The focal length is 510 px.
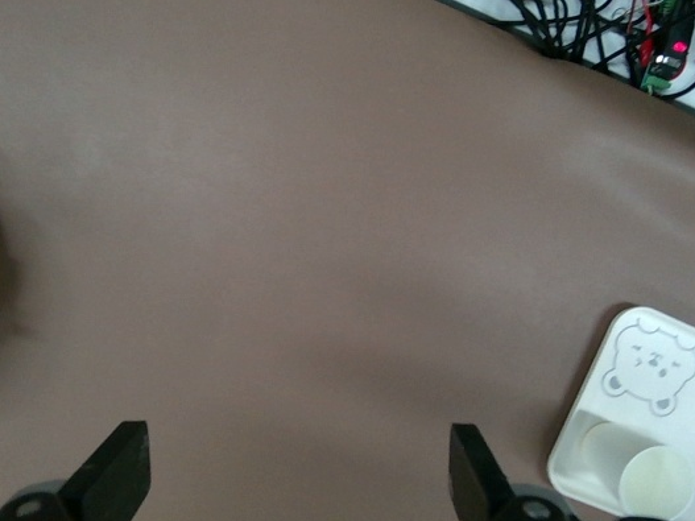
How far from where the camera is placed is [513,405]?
1.833 ft

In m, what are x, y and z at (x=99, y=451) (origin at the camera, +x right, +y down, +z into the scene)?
(-0.063, 0.048, 0.127)

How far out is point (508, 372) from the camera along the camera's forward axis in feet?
1.821

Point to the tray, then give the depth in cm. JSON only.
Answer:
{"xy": [671, 369], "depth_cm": 57.1}

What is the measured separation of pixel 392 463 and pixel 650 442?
0.828ft

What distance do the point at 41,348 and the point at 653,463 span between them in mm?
600

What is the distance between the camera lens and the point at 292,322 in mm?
525

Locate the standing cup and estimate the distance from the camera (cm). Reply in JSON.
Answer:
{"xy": [657, 482], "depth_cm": 48.2}

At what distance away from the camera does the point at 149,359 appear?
51.2 cm

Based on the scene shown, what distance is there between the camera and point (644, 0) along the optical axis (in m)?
0.541

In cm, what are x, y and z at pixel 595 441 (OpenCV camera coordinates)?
(26.1, 19.0, 54.4)

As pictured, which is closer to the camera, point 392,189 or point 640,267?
point 392,189

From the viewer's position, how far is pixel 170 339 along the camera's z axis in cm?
51.3

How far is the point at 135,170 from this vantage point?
1.629 ft

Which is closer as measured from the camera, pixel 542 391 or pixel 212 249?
pixel 212 249

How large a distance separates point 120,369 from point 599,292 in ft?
1.675

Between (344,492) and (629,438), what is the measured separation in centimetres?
29.3

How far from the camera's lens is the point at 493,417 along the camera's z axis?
55.7 cm
